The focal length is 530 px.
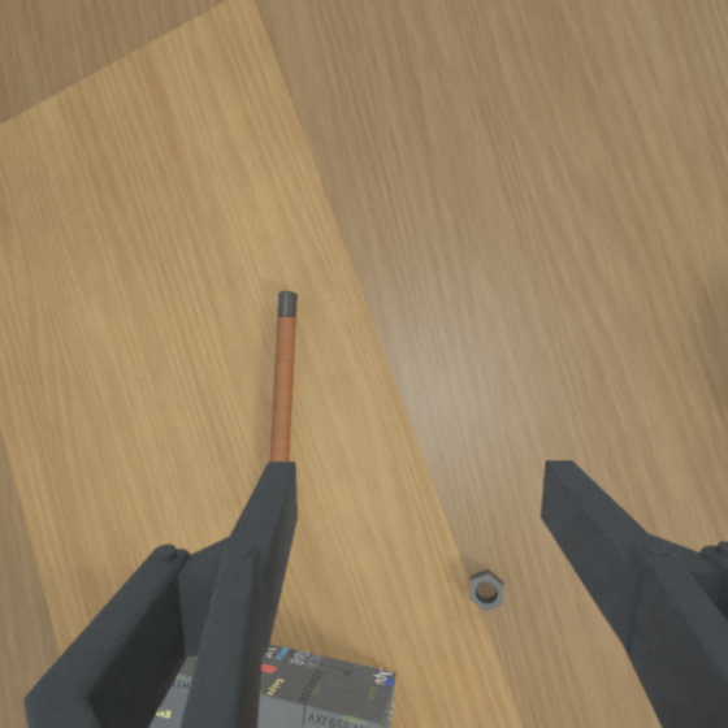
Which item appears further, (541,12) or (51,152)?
(51,152)

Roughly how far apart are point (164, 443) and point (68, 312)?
4.18 inches

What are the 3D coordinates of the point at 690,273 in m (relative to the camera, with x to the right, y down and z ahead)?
(0.160, -0.044, 0.261)

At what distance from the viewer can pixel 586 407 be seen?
0.267 m

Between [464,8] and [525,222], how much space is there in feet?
0.414

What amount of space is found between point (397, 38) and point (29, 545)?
0.374m

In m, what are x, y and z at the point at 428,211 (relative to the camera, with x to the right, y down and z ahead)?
(0.035, -0.083, 0.290)

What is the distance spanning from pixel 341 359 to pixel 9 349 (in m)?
0.220

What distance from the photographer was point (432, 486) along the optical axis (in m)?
0.280

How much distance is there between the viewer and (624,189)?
0.269 m

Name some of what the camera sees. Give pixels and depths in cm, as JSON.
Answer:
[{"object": "nut", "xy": [480, 599], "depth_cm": 26.6}, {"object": "pen", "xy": [284, 376], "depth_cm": 29.0}]

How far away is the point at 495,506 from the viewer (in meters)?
0.273

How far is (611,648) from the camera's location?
0.258 m

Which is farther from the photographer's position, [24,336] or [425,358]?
[24,336]

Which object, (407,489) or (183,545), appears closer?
(407,489)

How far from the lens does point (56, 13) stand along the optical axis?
35.1 centimetres

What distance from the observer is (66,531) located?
0.324m

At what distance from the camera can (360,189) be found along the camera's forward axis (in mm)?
299
